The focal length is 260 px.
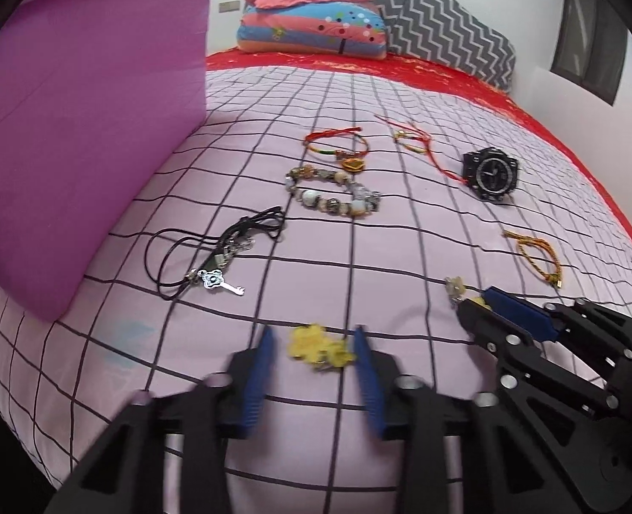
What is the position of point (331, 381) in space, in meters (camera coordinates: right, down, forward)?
(0.007, 0.056, 0.109)

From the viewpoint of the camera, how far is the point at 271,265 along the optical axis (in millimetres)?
149

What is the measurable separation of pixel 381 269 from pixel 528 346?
9.5 cm

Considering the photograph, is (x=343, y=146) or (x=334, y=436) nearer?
(x=334, y=436)

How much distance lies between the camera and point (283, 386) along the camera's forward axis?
10.7cm

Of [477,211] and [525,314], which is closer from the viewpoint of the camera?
[525,314]

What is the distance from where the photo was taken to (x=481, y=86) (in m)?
1.056

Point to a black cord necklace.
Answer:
(220,250)

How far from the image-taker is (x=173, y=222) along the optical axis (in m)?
0.163

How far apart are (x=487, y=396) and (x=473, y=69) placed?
77.15 inches

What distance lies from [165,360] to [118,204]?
0.423 feet

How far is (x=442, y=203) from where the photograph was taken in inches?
8.07

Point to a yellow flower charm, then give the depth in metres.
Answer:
[316,348], 0.118 metres

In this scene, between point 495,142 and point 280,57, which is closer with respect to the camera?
point 495,142

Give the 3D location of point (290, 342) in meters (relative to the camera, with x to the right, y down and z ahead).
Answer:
(-0.012, 0.041, 0.120)

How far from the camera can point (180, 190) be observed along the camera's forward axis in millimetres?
185

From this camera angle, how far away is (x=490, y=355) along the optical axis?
11.8 centimetres

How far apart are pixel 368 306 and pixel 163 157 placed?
0.226 metres

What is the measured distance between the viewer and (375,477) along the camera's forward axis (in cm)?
8.0
